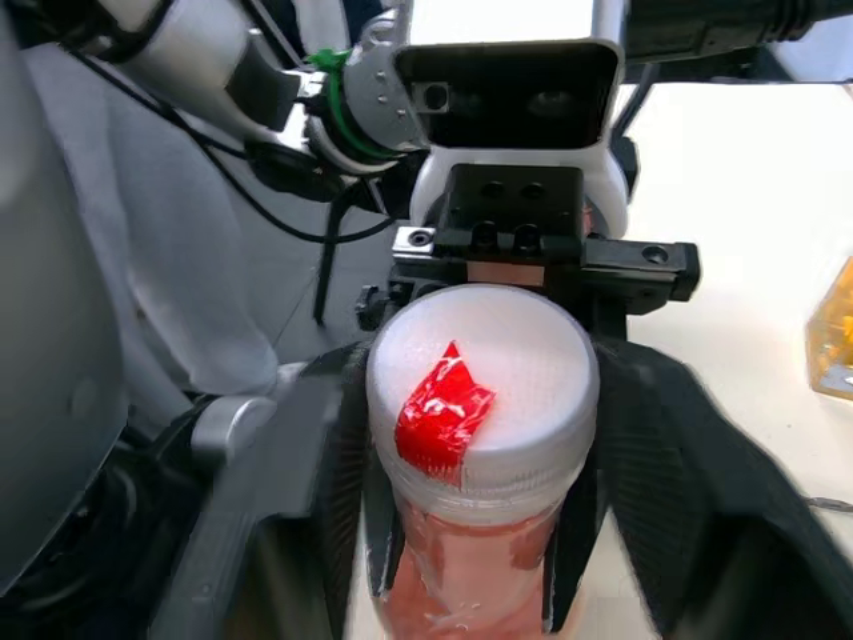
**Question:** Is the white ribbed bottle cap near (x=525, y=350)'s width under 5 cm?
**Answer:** yes

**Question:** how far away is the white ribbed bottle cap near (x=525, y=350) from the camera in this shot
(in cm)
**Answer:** It's roughly 8.7 cm from the lens.

